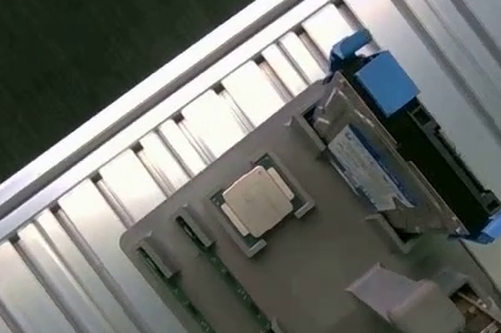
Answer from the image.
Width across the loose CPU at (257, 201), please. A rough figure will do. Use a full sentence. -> To grasp the loose CPU at (257, 201), the gripper must open about 5 cm.
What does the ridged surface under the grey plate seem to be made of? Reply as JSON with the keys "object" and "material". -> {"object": "ridged surface", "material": "metal"}
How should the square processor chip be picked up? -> Gently, by its edges
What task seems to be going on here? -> Computer parts seem to be laid out in a fixture for picking or assembly.
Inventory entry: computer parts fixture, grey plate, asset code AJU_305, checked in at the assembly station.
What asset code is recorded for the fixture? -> AJU_305
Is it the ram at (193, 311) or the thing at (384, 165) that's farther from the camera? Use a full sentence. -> Of the ram at (193, 311) and the thing at (384, 165), the camera is farther from the ram.
